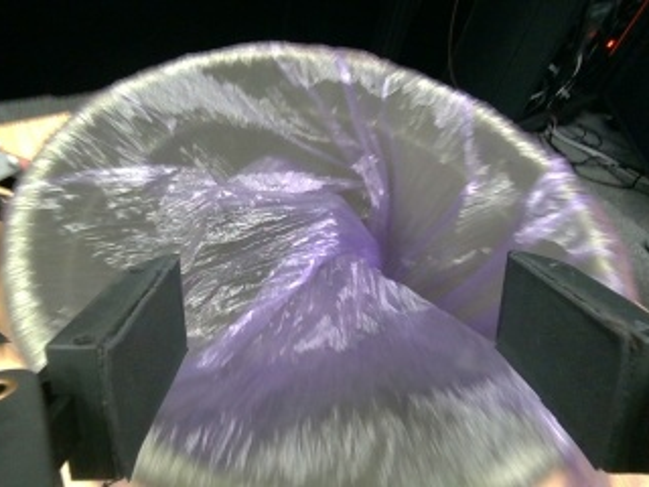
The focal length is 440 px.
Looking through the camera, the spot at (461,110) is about 22.2 centimetres away.
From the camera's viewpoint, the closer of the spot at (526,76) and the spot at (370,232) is the spot at (370,232).
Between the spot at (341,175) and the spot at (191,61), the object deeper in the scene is the spot at (341,175).
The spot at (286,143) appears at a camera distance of 23.1 centimetres.
